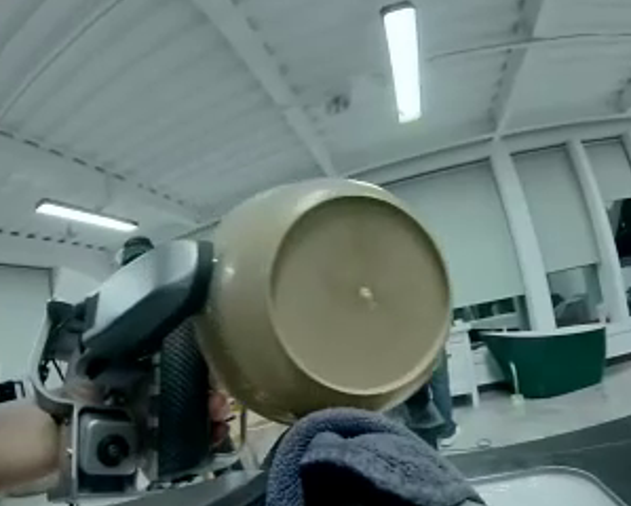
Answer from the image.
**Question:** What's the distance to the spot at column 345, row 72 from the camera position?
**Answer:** 2.52 m

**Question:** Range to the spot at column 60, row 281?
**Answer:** 3.92 m

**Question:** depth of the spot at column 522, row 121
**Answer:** 3.31 m

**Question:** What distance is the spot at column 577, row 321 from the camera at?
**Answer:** 3.07 m

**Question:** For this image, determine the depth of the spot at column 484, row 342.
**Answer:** 2.94 m

